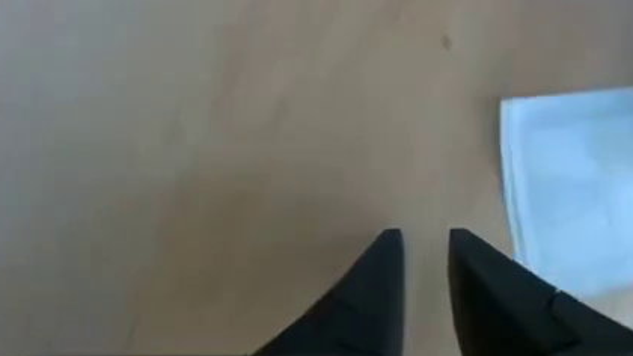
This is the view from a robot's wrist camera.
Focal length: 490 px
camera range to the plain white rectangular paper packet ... 14 centimetres
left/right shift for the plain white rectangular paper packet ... Right 5 centimetres
